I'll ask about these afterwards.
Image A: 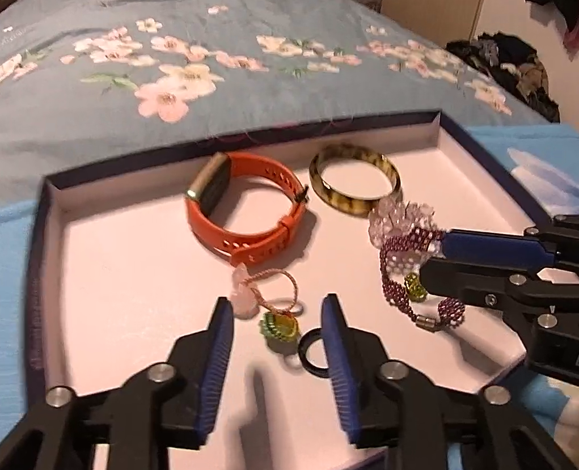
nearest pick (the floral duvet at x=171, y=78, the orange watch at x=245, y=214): The orange watch.
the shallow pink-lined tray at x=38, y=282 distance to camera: 5 in.
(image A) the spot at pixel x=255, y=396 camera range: 5 in.
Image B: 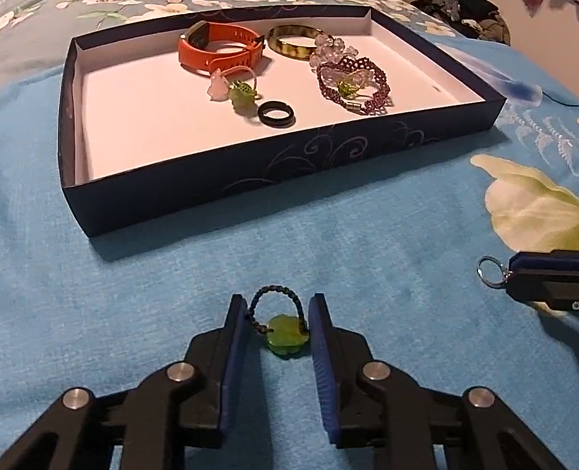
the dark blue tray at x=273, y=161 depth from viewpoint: 6 in.
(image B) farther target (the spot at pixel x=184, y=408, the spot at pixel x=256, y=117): The spot at pixel x=256, y=117.
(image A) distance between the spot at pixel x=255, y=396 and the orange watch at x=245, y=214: 4 in.
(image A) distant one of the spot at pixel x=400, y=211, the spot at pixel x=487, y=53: The spot at pixel x=487, y=53.
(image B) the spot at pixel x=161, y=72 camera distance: 9 in.
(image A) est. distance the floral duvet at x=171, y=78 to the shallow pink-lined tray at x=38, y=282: 15 in.
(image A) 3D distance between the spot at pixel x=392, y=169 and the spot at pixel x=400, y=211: 2 in.
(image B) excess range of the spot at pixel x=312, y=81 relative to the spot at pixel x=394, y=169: 2 in.
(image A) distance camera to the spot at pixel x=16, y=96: 14 in.
